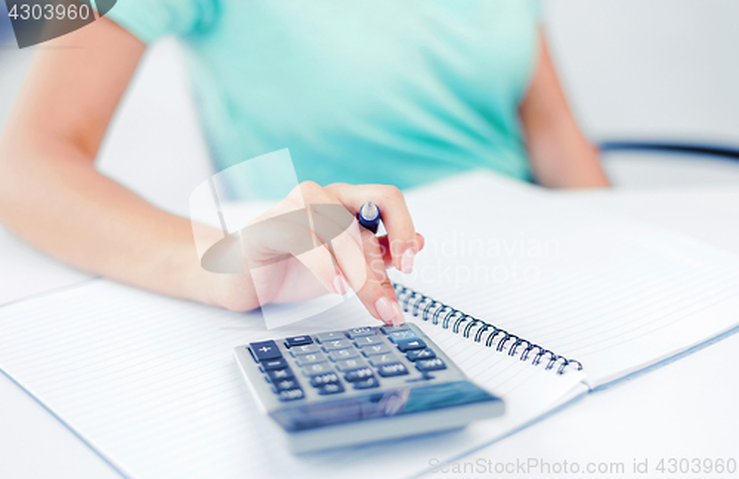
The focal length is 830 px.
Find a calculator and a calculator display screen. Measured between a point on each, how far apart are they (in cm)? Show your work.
Calculator: at (359, 386), depth ≈ 35.8 cm
Calculator display screen: at (380, 405), depth ≈ 34.4 cm
Difference in the image plane ≈ 1.0 cm
Depth difference = 35.8 − 34.4 = 1.4 cm
Straight-line distance = √(difference in the image plane² + depth difference²) = √(1.0² + 1.4²) = 1.7 cm
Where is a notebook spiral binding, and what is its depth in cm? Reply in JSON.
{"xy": [479, 330], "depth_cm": 42.0}
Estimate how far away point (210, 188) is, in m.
0.479
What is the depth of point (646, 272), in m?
0.490
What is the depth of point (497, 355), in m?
0.406
